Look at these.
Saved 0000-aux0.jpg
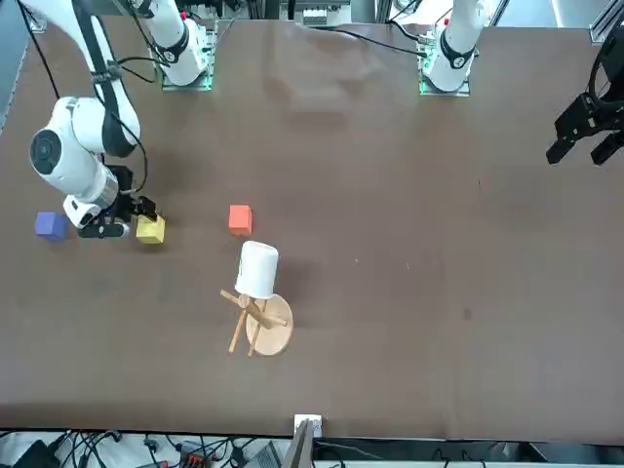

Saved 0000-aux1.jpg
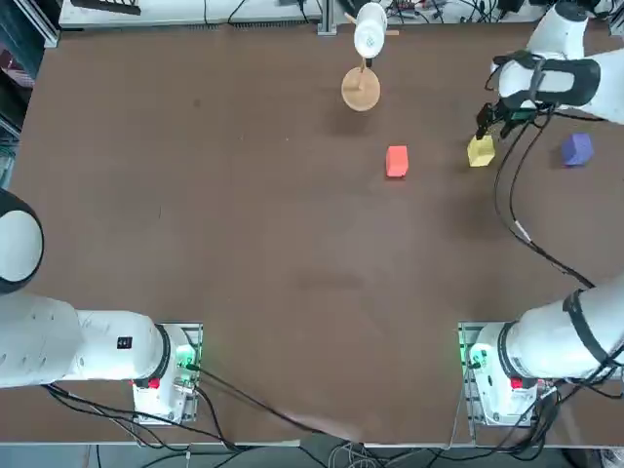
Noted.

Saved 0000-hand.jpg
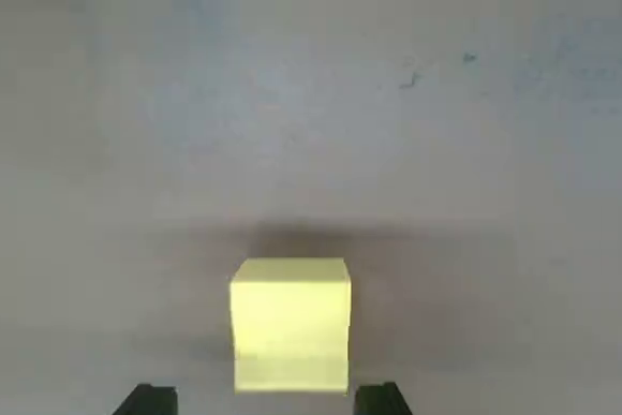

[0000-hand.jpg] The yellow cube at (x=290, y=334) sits 21.1 centimetres from the camera.
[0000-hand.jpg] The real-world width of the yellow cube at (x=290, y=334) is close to 6.0 centimetres.
